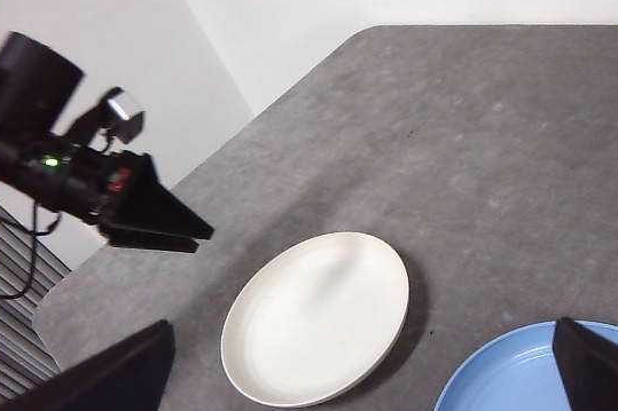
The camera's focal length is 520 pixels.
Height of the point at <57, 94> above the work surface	0.285 metres.
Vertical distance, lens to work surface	0.392 metres.
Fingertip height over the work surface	0.294 metres.
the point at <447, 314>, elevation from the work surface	0.000 metres.
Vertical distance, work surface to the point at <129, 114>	0.241 metres.
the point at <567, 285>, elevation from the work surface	0.000 metres.
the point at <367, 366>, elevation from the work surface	0.015 metres.
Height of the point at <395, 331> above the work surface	0.018 metres.
